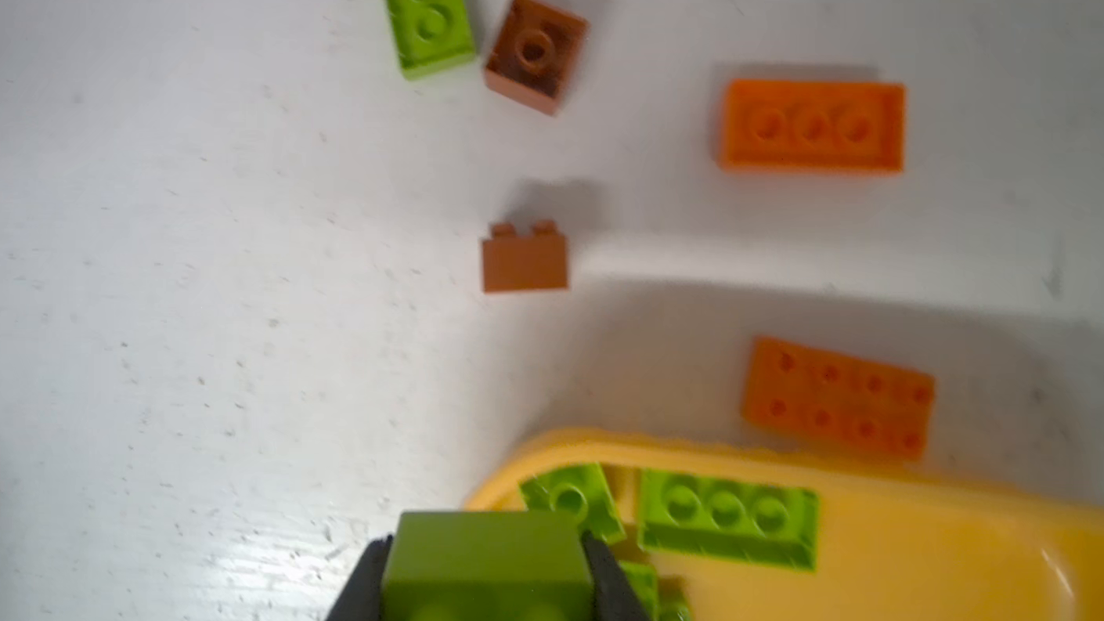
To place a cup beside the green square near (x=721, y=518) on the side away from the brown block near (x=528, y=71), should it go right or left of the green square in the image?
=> right
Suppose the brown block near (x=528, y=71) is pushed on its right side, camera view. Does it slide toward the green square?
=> no
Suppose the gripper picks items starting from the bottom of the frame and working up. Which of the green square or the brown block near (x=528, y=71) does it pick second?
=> the brown block
